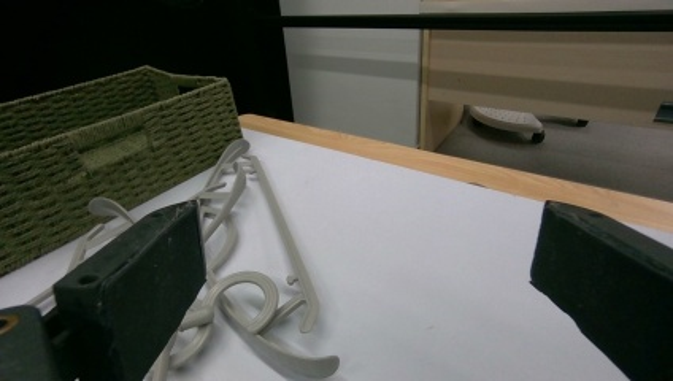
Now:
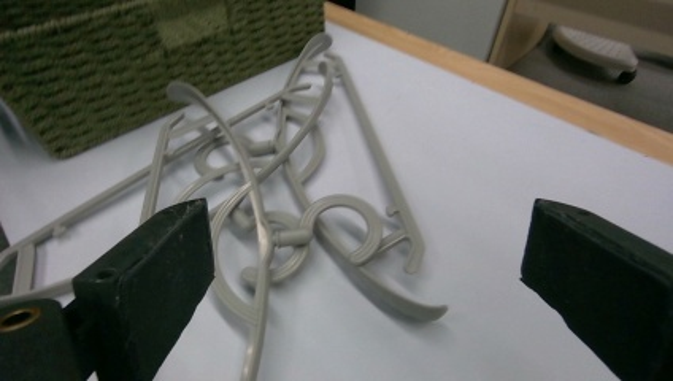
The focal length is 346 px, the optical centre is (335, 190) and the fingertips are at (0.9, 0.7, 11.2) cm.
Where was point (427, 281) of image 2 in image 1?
[328, 339]
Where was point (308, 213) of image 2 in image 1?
[210, 293]
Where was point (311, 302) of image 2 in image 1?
[216, 379]
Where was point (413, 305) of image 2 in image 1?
[303, 361]
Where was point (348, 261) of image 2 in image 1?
[247, 331]
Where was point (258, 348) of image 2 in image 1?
out of view
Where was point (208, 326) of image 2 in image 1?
out of view
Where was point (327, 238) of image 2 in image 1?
[230, 314]
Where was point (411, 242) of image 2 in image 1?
[307, 303]
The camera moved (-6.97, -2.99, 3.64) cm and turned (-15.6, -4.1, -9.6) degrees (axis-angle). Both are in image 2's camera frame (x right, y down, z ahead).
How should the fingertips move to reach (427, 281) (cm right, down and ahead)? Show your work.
In image 1: (328, 339)
Lens distortion: small
With the camera's turn undone = (328, 339) rotated by (15.6, 4.1, 9.6) degrees = (337, 236)
Disparity in x = 337 - 427 = -90 px
Pixels from centre = 337 - 335 = 2 px
Depth = (focal length * move right - pixels from centre * move ahead) / disparity = (346 * (-6.97) - 2 * 3.64) / (-90) = (-2411.62 - 7.28) / (-90) = -2418.9 / (-90) = 26.9 cm
Right of the camera = (x - centre x) * depth / focal length = (427 - 335) * 26.9 / 346 = 7.2 cm
Down from the camera = (y - centre y) * depth / focal length = (281 - 190) * 26.9 / 346 = 7.1 cm
Offset = (right, down, depth) - fingertips = (7.2, 7.1, 26.9) - (0.9, 0.7, 11.2) = (6.3, 6.4, 15.7) cm
Would closing now pinch that exact spot? no
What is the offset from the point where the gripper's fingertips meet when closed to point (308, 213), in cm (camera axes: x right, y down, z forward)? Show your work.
In image 1: (210, 293)
Lens distortion: small
With the camera's turn undone = (210, 293) rotated by (15.6, 4.1, 9.6) degrees = (234, 176)
Disparity in x = 234 - 308 = -74 px
Pixels from centre = 234 - 335 = -101 px
Depth = (focal length * move right - pixels from centre * move ahead) / disparity = (346 * (-6.97) - (-101) * 3.64) / (-74) = (-2411.62 - (-367.64)) / (-74) = -2043.98 / (-74) = 27.6 cm
Right of the camera = (x - centre x) * depth / focal length = (308 - 335) * 27.6 / 346 = -2.2 cm
Down from the camera = (y - centre y) * depth / focal length = (213 - 190) * 27.6 / 346 = 1.8 cm
Offset = (right, down, depth) - fingertips = (-2.2, 1.8, 27.6) - (0.9, 0.7, 11.2) = (-3.1, 1.1, 16.4) cm
Would closing now pinch that exact spot? no
